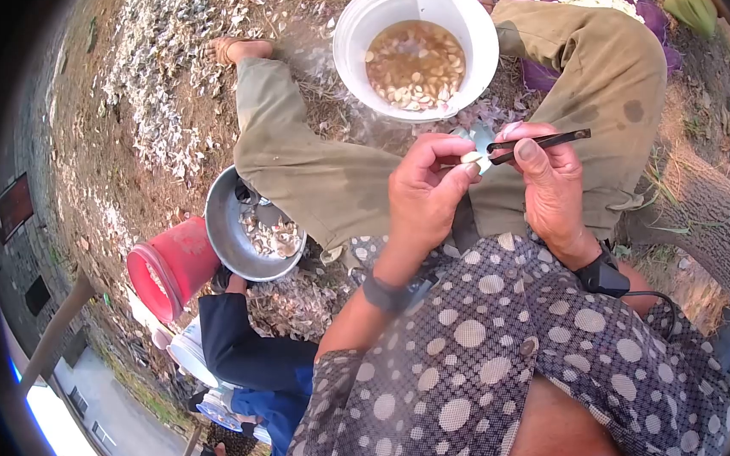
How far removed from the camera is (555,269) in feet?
0.768

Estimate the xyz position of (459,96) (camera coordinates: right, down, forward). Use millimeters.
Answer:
(195, -285, 488)

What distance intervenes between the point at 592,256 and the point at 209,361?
882mm

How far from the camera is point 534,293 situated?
0.206m

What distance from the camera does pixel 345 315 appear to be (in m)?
0.336

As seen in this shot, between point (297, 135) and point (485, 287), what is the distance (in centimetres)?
39.7

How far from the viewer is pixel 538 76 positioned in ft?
1.597

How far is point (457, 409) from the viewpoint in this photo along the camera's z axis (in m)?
0.142

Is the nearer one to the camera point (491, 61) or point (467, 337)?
point (467, 337)

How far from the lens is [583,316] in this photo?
0.152 meters

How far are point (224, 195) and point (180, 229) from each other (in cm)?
25.1

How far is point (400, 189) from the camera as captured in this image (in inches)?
10.07

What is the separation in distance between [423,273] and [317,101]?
61.2 cm

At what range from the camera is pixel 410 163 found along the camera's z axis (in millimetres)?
246

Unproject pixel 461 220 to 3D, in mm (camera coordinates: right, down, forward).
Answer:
(122, -10, 319)

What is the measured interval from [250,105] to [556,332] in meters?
0.618

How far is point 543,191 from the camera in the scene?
0.663 ft

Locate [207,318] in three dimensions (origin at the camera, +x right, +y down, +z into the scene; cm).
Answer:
(-50.2, 27.4, 68.3)

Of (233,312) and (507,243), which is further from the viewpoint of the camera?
(233,312)

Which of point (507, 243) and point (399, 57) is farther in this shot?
point (399, 57)

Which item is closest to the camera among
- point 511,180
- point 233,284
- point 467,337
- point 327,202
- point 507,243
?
point 467,337

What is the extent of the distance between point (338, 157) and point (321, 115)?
38.4 centimetres

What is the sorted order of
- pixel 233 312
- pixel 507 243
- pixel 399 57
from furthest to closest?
pixel 233 312 → pixel 399 57 → pixel 507 243
